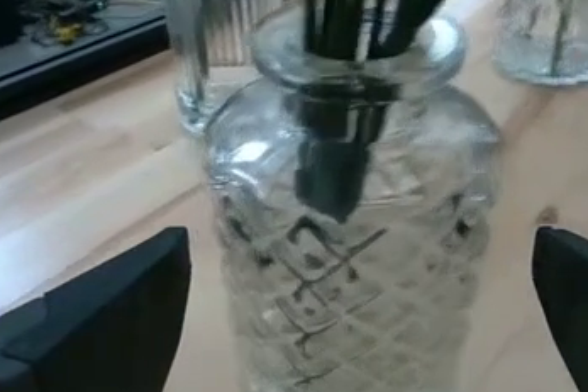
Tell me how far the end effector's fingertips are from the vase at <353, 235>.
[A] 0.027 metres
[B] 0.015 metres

B

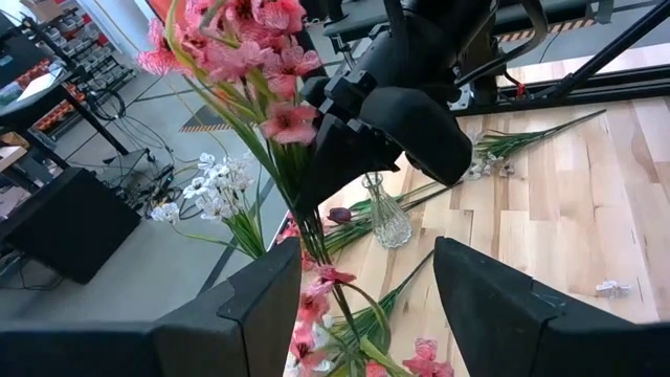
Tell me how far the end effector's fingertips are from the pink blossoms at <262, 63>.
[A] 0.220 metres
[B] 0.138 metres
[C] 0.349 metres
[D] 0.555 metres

B

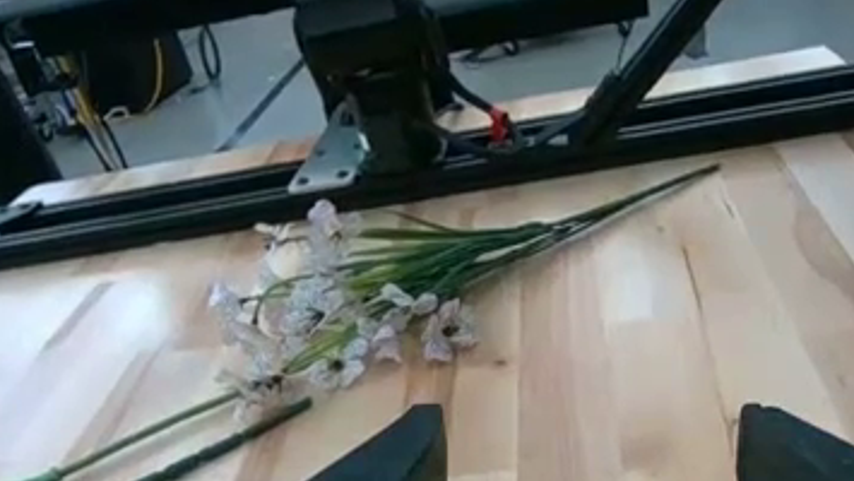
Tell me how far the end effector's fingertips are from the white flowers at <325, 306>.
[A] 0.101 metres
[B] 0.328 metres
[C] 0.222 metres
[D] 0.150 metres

B

